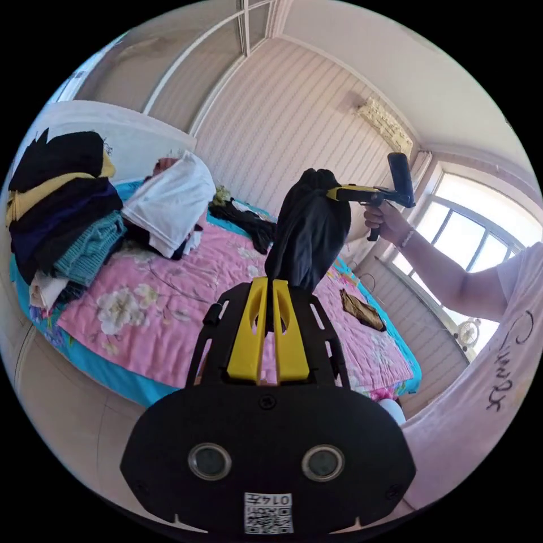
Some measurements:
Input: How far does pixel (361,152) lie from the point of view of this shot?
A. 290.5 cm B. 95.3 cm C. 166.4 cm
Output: C
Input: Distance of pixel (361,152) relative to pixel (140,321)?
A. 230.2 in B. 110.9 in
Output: B
